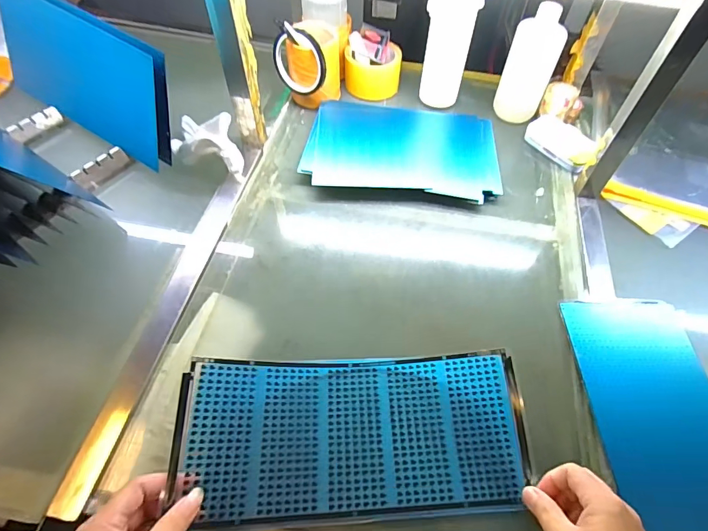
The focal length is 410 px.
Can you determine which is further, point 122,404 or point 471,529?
point 122,404

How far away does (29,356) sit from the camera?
478 millimetres

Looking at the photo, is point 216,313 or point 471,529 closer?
point 471,529

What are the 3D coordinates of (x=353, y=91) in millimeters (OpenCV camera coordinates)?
(1, -302, 710)

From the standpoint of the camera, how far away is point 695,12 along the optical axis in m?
0.378

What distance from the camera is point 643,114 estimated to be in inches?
18.32

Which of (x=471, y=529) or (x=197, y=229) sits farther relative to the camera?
(x=197, y=229)

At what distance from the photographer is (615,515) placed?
29.9cm

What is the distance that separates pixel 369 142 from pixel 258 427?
42.5 centimetres

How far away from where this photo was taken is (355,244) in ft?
1.761

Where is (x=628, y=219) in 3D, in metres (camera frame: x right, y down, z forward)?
(0.398, -0.067, 0.569)

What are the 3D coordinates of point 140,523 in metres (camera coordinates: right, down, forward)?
(-0.169, 0.206, 0.337)

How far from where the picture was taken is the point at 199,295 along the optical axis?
492 mm

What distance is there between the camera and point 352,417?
1.344 ft

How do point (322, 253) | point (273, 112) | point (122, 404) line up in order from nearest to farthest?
point (122, 404) < point (322, 253) < point (273, 112)

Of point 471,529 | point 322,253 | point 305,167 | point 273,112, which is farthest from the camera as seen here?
point 273,112

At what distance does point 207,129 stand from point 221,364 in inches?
13.13

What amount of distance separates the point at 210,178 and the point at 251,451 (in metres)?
0.380

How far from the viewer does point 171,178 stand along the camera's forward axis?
0.592m

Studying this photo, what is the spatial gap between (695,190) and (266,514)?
718mm

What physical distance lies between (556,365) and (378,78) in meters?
0.534

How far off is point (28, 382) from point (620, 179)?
2.679 feet

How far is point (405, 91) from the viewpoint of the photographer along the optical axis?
70.8cm
